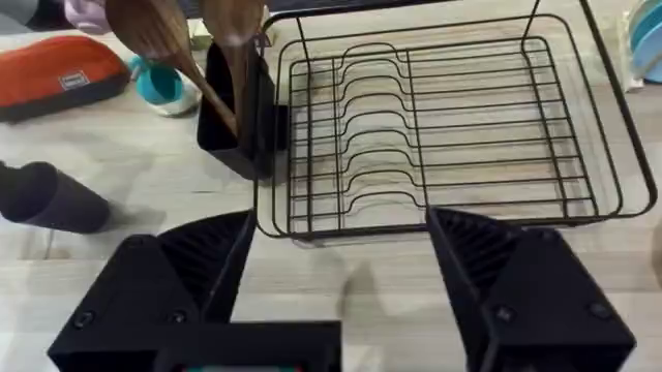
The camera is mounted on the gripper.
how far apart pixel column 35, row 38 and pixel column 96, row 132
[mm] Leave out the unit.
263

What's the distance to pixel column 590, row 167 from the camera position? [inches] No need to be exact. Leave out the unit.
18

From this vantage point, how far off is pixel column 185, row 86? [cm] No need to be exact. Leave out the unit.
56

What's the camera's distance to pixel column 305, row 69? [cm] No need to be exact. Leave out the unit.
57

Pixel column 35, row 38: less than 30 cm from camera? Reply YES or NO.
NO

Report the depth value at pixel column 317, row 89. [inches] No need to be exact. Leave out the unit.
22

